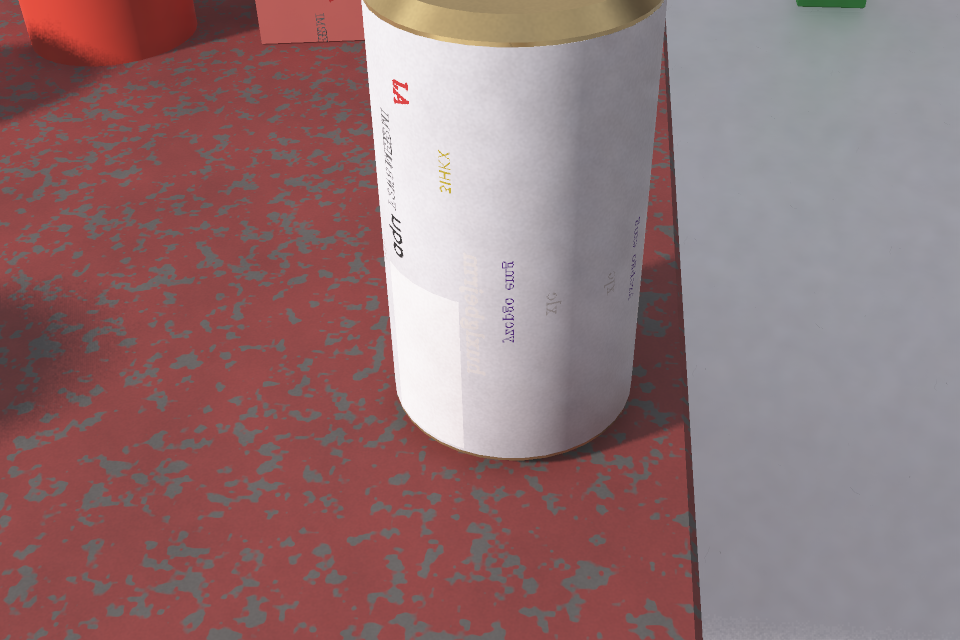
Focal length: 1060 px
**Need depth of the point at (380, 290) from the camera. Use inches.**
13.4 in

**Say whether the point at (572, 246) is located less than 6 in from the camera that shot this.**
No

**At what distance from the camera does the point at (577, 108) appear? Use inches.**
8.4 in

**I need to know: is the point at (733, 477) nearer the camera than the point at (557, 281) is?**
No

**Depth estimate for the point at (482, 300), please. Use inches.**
9.6 in

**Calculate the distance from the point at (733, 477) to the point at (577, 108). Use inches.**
45.3 in

